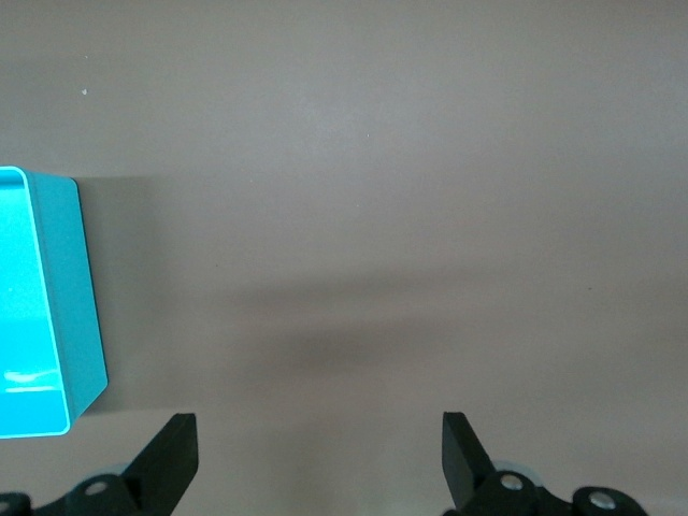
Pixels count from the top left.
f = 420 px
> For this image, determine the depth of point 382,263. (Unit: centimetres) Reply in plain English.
It's 56.6cm away.
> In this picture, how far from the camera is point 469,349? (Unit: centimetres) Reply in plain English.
About 59.1cm from the camera.
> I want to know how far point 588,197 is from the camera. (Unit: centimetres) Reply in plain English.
It's roughly 55.0cm from the lens.
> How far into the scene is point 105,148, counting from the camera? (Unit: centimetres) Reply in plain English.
Approximately 53.3cm.
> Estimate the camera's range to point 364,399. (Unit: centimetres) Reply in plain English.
It's about 60.6cm away.
